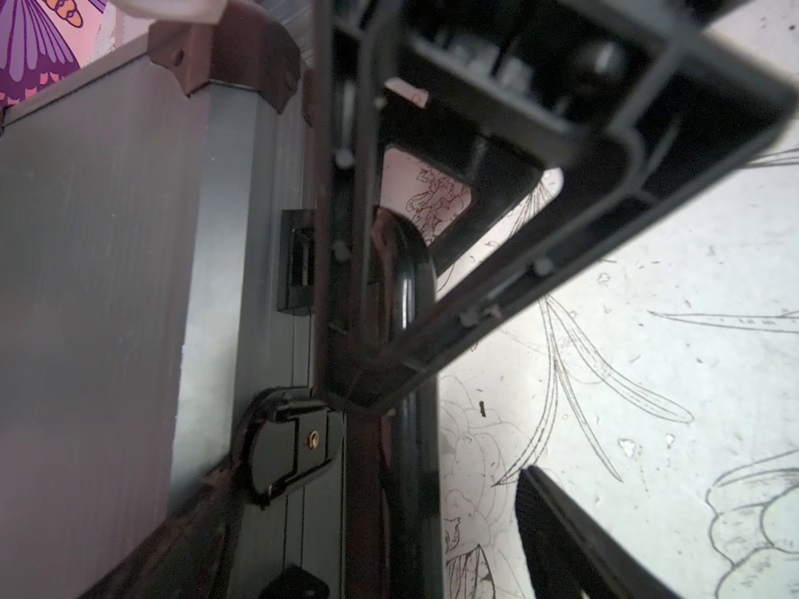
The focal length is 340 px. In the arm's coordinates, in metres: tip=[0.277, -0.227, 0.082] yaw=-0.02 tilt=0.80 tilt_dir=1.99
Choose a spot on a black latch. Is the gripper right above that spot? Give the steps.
Black latch: pixel (291, 450)
Spot straight below the gripper: (446, 440)
Gap right in the picture ≈ -0.029 m
Gap up in the picture ≈ 0.006 m (measured in the arm's xy plane; from this camera angle, the point appears below the landing spot)
Picture right, in the arm's axes = (cos(yaw), sin(yaw)) = (cos(-0.02), sin(-0.02)) = (1.000, -0.020)
Picture up, in the arm's axes = (-sin(yaw), cos(yaw)) = (0.020, 1.000)
Move = gap right * picture right + gap up * picture up = -0.029 * (1.000, -0.020) + 0.006 * (0.020, 1.000) = (-0.029, 0.007) m
New position = tip + move = (0.277, -0.227) + (-0.029, 0.007) = (0.248, -0.220) m
Length of the move = sqrt((-0.029)^2 + 0.007^2) = 0.030 m
Lined up (within 0.02 m)? 0.030 >= 0.02, so no
